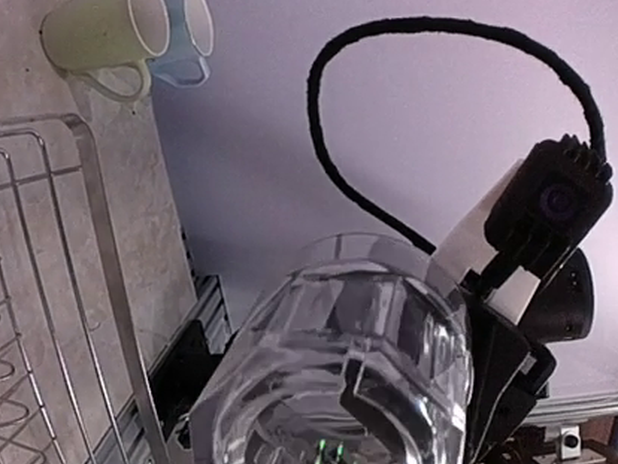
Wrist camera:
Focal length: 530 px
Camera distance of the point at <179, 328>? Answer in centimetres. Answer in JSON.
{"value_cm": 67.1}
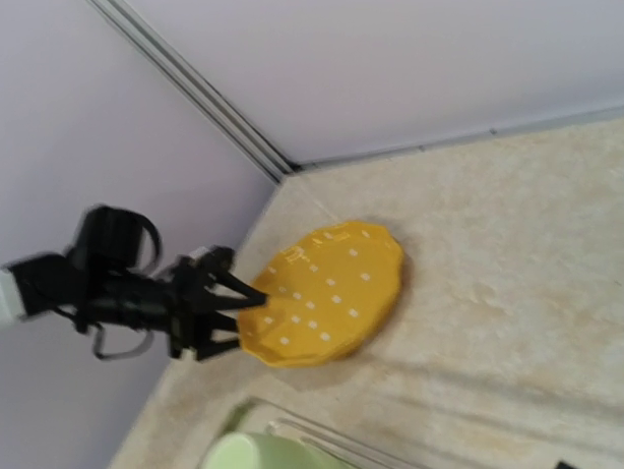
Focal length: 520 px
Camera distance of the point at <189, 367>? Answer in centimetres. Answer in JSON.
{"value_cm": 67.3}
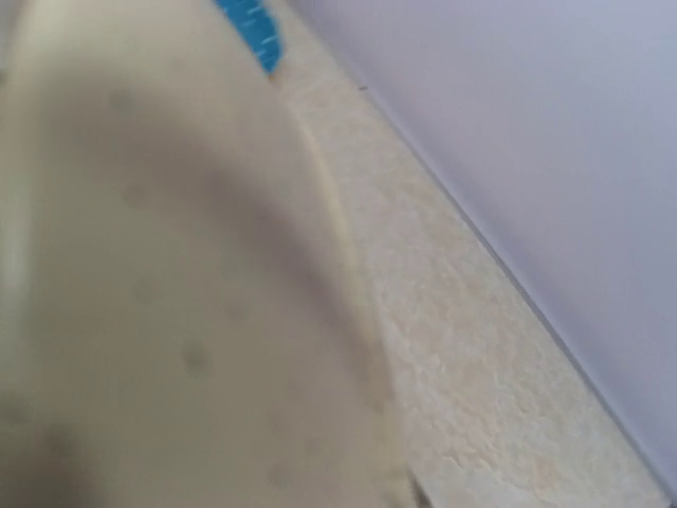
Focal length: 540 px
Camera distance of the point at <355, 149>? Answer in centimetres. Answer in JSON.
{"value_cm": 65.0}
